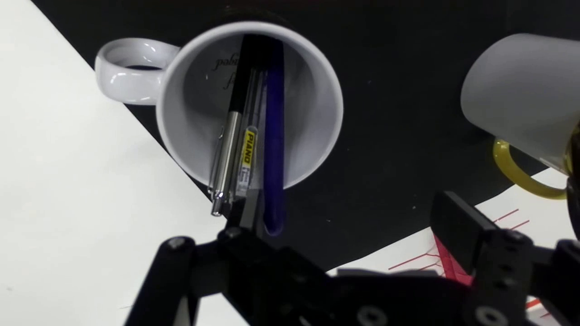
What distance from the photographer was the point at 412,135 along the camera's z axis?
28.4 cm

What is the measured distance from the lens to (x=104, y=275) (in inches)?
12.74

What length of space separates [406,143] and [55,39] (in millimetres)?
286

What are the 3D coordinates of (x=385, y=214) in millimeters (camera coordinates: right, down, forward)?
(107, 56, 332)

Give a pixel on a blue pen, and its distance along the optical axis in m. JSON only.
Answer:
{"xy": [274, 136], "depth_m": 0.175}

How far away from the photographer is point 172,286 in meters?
0.088

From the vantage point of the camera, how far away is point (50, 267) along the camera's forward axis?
1.009ft

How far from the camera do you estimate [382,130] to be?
10.93 inches

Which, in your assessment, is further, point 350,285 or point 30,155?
point 30,155

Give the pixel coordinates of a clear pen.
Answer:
(248, 149)

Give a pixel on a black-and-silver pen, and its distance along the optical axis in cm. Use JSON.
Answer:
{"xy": [231, 131], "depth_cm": 17.1}

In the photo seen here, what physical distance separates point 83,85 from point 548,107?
0.313m

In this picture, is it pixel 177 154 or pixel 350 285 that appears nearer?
pixel 350 285

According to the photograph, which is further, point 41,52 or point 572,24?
point 572,24

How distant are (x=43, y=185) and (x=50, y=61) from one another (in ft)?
0.357

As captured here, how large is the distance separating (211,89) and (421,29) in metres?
0.167

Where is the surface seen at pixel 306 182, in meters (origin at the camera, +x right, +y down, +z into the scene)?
(0.021, 0.019, 0.297)

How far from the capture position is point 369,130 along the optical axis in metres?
0.276

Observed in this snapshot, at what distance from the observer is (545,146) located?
0.202 m

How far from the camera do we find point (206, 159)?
174 mm
